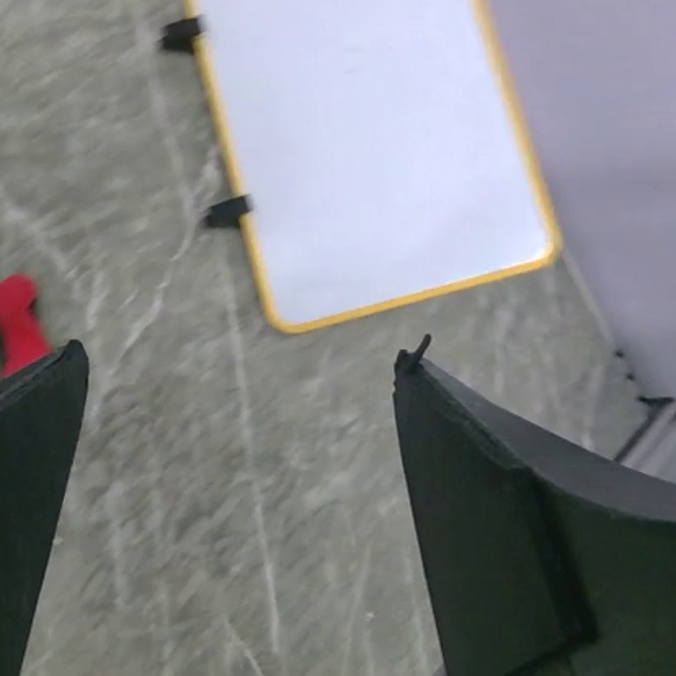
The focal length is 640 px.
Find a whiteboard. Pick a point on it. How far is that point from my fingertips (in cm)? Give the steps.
Where the fingertips would meet: pixel (238, 364), depth ≈ 14.9 cm
Whiteboard: pixel (373, 137), depth ≈ 46.9 cm
Ahead = object depth − fingertip depth = 46.9 − 14.9 = 32.0 cm
Right of the fingertips ≈ 8.6 cm
Down from the fingertips ≈ -12.8 cm
Total distance = √(ahead² + right² + down²) = √(32.0² + 8.6² + (-12.8)²) = 35.5 cm
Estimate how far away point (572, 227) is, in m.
0.749
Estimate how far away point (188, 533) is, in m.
0.430
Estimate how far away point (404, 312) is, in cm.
56.9
